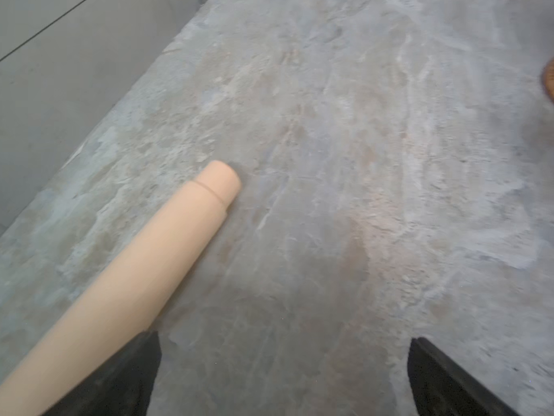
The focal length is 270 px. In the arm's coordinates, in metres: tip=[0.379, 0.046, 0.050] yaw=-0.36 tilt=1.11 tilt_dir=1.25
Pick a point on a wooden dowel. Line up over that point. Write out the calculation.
Wooden dowel: at (146, 263)
Where the gripper would land: (289, 363)
Offset right in the image ≈ -0.068 m
Offset up in the image ≈ 0.038 m
Image right, in the arm's axes = (cos(yaw), sin(yaw)) = (cos(-0.36), sin(-0.36)) = (0.936, -0.352)
Image up, in the arm's axes = (-sin(yaw), cos(yaw)) = (0.352, 0.936)
Move = offset right × image right + offset up × image up = -0.068 × (0.936, -0.352) + 0.038 × (0.352, 0.936) = (-0.050, 0.060) m
Target = tip + move = (0.379, 0.046) + (-0.050, 0.060) = (0.329, 0.106) m
Length of the move = √((-0.050)² + 0.060²) = 0.078 m
Lined up already (within 0.02 m)? 0.078 ≥ 0.02, so no
